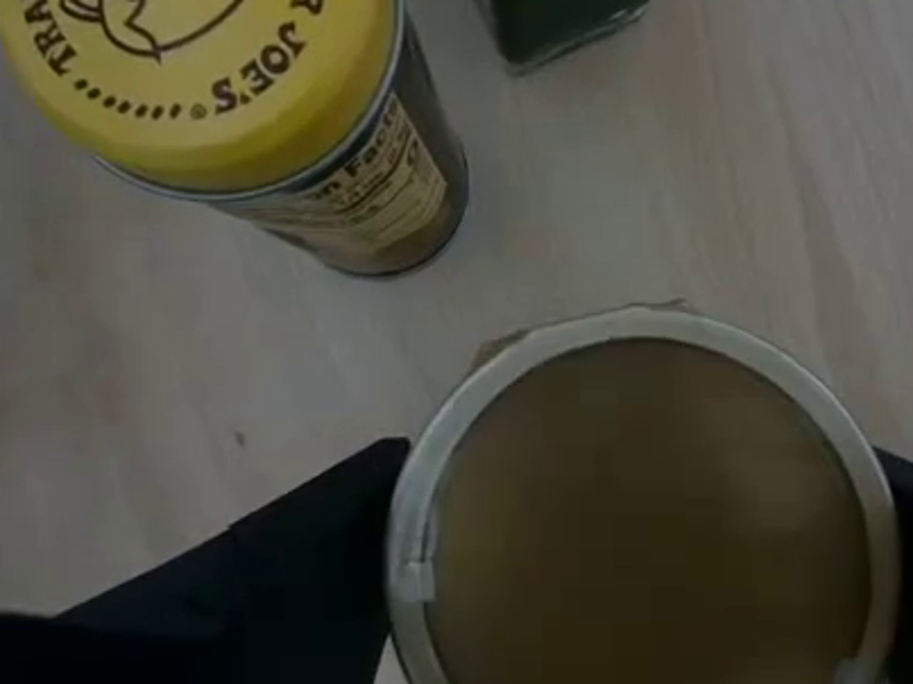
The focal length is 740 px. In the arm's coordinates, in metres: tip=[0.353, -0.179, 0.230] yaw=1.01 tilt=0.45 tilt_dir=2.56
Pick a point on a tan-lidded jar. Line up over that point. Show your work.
Tan-lidded jar: pixel (637, 531)
Going straight down, the gripper lands at: (620, 468)
Error right in the image ≈ -0.001 m
Error up in the image ≈ -0.004 m
Image right, in the arm's axes = (cos(yaw), sin(yaw)) = (cos(1.01), sin(1.01)) = (0.532, 0.847)
Image up, in the arm's axes = (-sin(yaw), cos(yaw)) = (-0.847, 0.532)
Move = error right * image right + error up * image up = -0.001 * (0.532, 0.847) + (-0.004) * (-0.847, 0.532) = (0.003, -0.003) m
Goal = tip + move = (0.353, -0.179) + (0.003, -0.003) = (0.356, -0.182) m
Length of the move = sqrt(0.003^2 + (-0.003)^2) = 0.004 m
Already lined up (within 0.02 m)? 0.004 < 0.02, so yes
